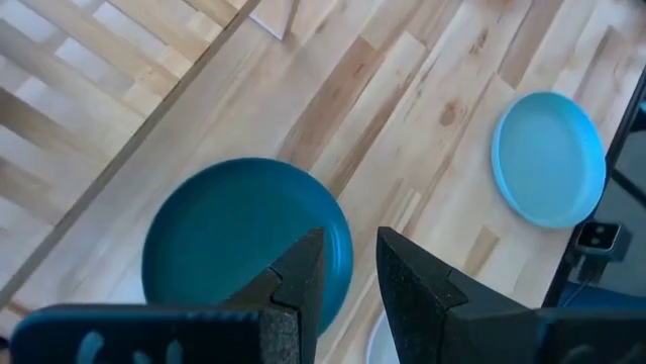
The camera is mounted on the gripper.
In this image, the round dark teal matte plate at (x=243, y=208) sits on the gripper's left.
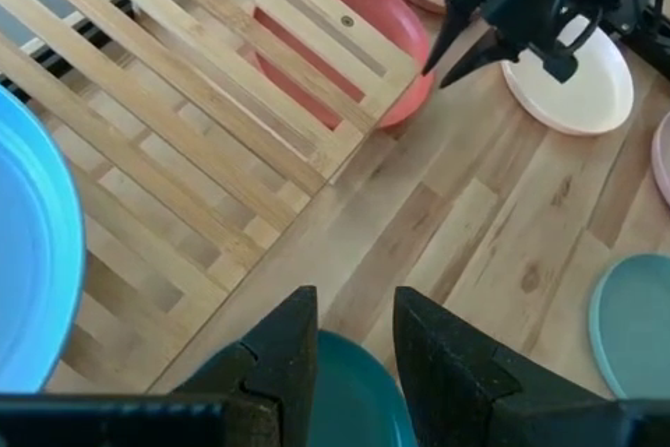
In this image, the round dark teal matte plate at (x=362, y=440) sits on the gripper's right.
